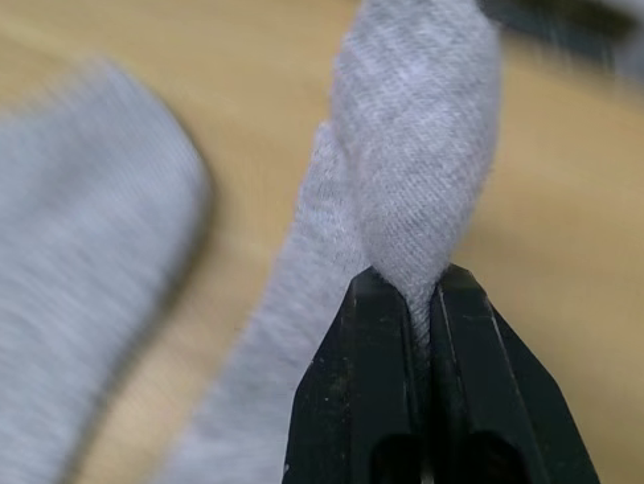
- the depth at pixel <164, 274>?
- 141 mm.
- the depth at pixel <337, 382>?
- 67 mm.
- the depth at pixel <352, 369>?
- 67 mm.
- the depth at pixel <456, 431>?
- 61 mm.
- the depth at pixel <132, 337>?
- 135 mm.
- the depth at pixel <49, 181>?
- 147 mm.
